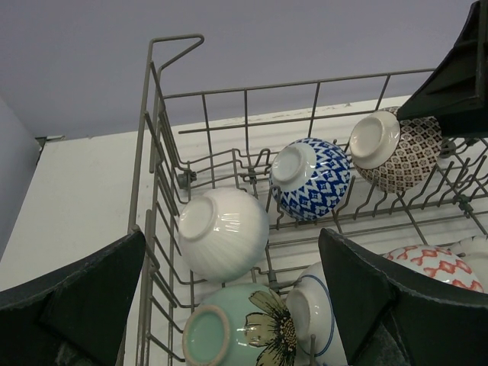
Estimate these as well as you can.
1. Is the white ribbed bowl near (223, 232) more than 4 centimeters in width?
Yes.
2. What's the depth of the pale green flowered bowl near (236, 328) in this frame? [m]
0.233 meters from the camera.
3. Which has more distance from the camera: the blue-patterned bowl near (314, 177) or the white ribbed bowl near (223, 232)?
The blue-patterned bowl is the farther one.
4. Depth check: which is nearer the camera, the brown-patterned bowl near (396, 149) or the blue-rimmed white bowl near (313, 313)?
That's the blue-rimmed white bowl.
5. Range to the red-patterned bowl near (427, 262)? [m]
Close to 0.286 meters.
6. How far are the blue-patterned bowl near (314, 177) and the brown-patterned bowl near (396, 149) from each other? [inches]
Looks like 3.5 inches.
